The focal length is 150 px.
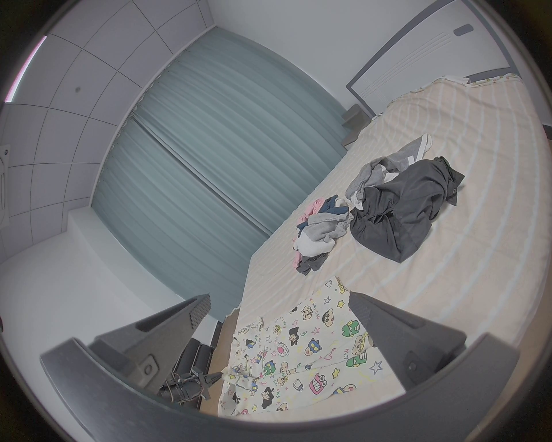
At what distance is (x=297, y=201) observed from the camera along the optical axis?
1644 mm

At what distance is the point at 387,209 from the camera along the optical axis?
1.320 feet

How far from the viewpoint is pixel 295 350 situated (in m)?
0.34

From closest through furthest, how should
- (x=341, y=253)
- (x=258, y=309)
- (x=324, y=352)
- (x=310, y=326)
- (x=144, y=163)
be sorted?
1. (x=324, y=352)
2. (x=310, y=326)
3. (x=341, y=253)
4. (x=258, y=309)
5. (x=144, y=163)

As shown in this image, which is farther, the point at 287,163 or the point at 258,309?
the point at 287,163

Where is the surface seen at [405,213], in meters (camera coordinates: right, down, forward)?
(0.329, -0.020, 0.303)

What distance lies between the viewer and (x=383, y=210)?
40.9 cm

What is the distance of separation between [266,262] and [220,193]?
0.94m

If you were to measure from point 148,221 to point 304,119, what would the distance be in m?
2.25

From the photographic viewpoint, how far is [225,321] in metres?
2.05

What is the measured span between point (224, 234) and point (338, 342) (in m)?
1.60

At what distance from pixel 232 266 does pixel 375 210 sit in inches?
68.47

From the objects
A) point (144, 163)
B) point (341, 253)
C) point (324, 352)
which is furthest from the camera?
point (144, 163)

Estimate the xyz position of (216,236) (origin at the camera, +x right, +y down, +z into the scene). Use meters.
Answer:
(-0.700, 0.184, 1.690)

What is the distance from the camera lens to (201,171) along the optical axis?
1486 mm

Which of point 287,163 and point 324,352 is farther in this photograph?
point 287,163

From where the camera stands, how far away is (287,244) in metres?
1.00

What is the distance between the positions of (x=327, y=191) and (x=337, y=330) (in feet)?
2.98

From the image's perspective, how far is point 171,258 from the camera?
66.48 inches

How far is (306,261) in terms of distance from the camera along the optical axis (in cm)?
58.6

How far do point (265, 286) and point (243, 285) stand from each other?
1249mm

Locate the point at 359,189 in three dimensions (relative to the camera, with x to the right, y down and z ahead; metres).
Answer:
(0.338, -0.128, 0.549)

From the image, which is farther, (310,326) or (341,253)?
(341,253)
